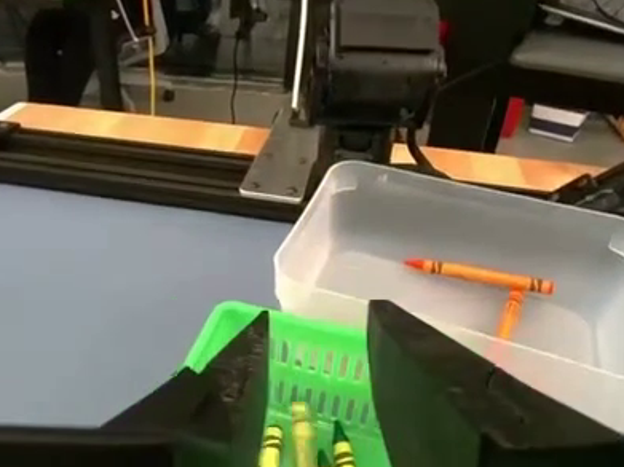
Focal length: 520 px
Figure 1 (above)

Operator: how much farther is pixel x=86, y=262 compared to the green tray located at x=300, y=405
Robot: ~85 millimetres
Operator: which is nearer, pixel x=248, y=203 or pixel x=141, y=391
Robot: Pixel x=141, y=391
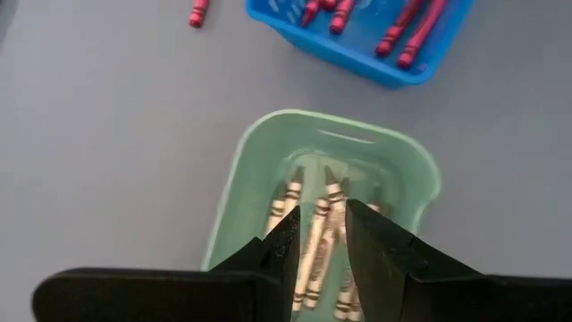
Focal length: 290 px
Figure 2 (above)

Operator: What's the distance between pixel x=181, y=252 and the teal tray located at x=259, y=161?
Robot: ~108 millimetres
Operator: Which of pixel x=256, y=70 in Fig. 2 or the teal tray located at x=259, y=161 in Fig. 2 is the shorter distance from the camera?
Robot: The teal tray located at x=259, y=161 in Fig. 2
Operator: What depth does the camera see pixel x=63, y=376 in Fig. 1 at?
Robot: ~262 millimetres
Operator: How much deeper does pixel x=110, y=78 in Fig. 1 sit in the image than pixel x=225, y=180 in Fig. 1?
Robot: ~1435 millimetres
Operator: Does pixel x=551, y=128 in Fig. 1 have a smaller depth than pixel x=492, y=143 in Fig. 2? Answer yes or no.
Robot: No
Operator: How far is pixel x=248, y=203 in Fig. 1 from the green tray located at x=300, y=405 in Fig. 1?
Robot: ~185 millimetres
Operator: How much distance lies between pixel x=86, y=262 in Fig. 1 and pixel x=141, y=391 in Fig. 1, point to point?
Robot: ~121 millimetres
